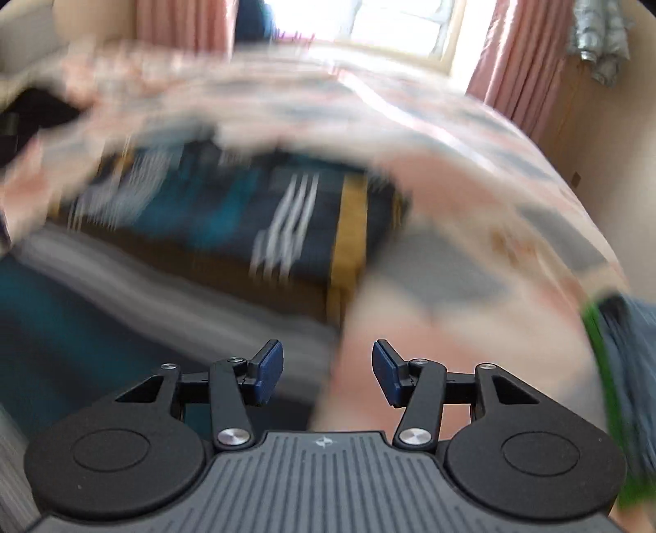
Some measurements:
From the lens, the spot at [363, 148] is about 0.433 metres away.
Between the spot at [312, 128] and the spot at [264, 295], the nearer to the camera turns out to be the spot at [264, 295].
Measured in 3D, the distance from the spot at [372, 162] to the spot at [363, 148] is 0.043 metres.
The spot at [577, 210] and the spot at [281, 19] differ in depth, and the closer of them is the spot at [577, 210].
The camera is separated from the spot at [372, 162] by 0.408 metres.
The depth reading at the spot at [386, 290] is 0.283 metres.
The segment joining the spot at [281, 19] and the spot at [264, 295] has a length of 2.452 metres.
